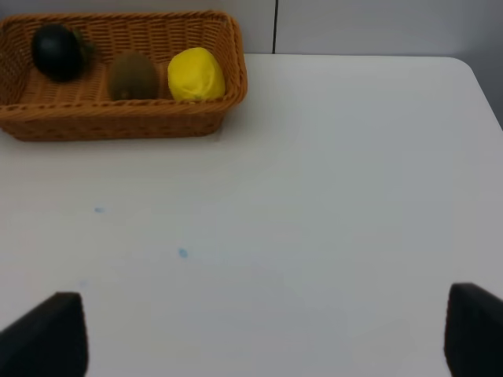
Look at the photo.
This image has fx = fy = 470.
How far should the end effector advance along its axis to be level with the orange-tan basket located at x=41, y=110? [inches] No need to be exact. 13 inches along the approach axis.
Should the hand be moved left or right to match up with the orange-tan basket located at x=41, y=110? left
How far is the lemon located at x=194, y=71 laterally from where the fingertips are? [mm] Best guess: 58 millimetres to the left.
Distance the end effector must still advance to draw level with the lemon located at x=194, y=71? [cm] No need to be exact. About 38 centimetres, forward only.
